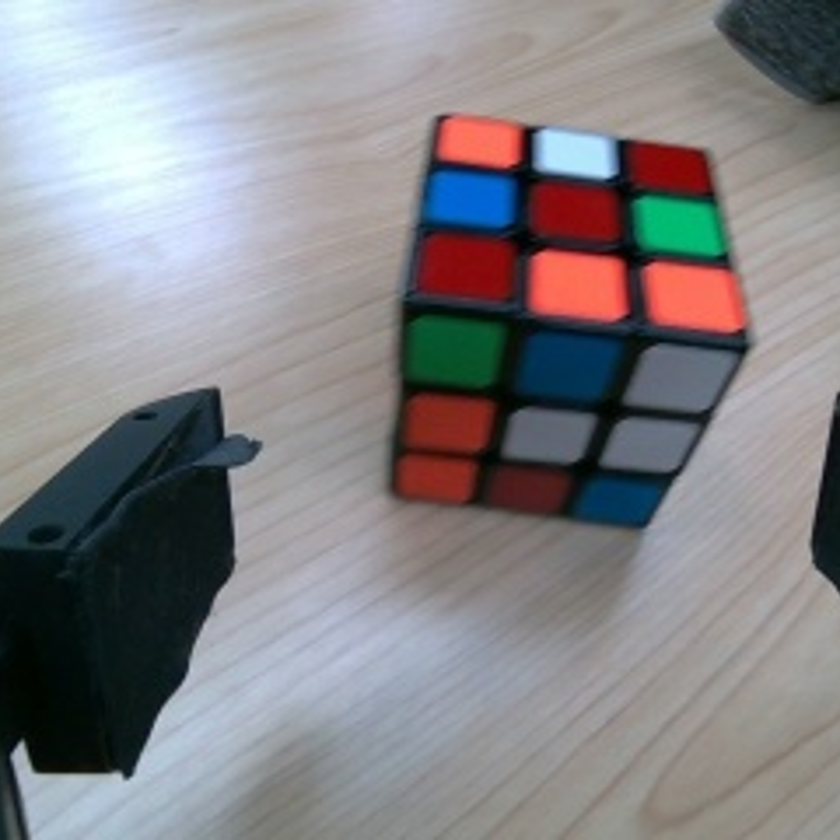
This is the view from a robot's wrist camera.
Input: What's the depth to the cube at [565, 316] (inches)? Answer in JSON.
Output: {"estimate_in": 4.6}
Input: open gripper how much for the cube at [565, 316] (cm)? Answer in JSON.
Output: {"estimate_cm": 5.4}
